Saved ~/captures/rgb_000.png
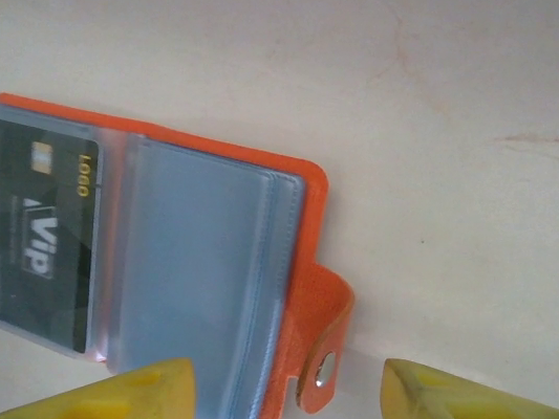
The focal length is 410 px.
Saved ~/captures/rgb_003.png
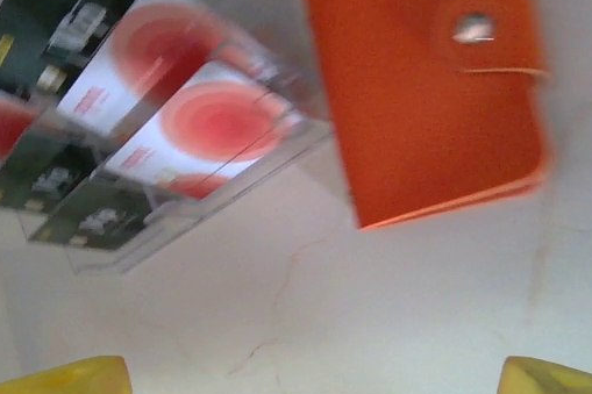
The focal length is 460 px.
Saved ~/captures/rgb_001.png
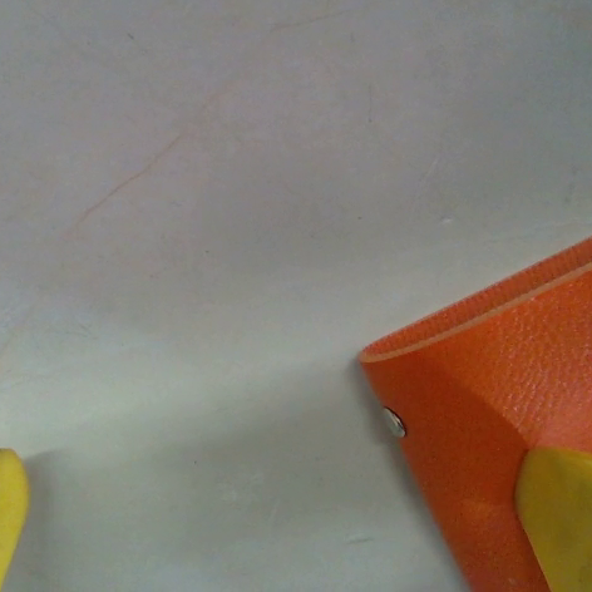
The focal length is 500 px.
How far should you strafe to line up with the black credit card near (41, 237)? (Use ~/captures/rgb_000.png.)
Left by 9.7 cm.

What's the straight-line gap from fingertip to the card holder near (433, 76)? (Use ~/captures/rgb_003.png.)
Roughly 10.5 cm.

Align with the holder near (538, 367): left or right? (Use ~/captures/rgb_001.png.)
Right.

